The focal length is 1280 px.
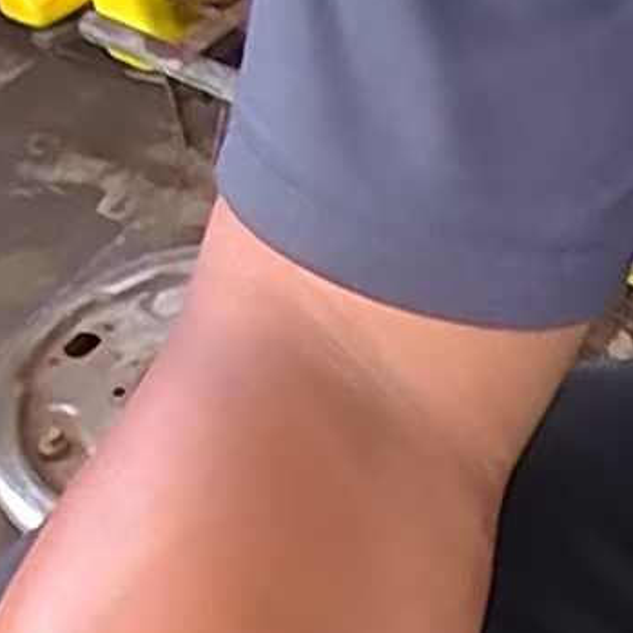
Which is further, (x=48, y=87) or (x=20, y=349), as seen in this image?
(x=48, y=87)

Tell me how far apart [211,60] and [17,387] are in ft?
0.908

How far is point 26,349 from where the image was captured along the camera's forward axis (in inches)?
36.23

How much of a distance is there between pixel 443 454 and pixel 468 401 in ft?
0.039

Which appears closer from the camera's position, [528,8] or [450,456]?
[528,8]

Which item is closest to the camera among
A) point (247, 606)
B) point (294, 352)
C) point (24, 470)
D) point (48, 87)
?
point (247, 606)

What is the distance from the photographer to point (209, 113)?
3.299 ft

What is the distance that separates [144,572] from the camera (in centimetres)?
22.4

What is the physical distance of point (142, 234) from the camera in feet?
3.338

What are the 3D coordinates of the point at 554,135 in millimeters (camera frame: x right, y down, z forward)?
(44, -34, 236)

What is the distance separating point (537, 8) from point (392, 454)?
8.9 centimetres

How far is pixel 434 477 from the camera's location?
10.09 inches

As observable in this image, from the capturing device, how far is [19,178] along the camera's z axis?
1.066 metres

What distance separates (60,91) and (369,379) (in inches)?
36.01

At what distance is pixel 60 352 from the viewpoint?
0.911 m

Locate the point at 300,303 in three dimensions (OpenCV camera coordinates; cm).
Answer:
(-0.3, -0.3, 25.1)

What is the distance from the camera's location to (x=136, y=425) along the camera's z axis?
0.253 meters

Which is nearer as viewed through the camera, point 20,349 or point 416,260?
point 416,260

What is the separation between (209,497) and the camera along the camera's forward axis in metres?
0.231

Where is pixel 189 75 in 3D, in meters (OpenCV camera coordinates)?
(-0.095, -0.181, 0.949)

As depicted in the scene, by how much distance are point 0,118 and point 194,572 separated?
0.951m

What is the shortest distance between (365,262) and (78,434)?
2.188 feet

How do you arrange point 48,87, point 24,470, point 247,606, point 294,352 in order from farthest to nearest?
point 48,87 → point 24,470 → point 294,352 → point 247,606
